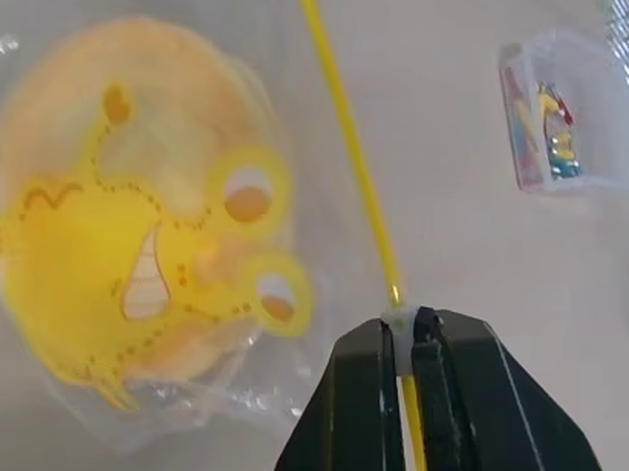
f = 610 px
The nearer to the camera, of the spot at pixel (x=375, y=338) and the spot at pixel (x=577, y=242), is the spot at pixel (x=375, y=338).
The spot at pixel (x=570, y=120) has a depth from the camera of 39.4 cm.
The photo places the spot at pixel (x=591, y=173) at a depth of 39.9 cm.
The spot at pixel (x=505, y=401) appears at a camera distance of 6.8 cm.
The direct distance between the spot at pixel (x=375, y=338) and the spot at pixel (x=562, y=172) works out to 33.2 cm.
The spot at pixel (x=562, y=172) sits 37.9 cm from the camera.
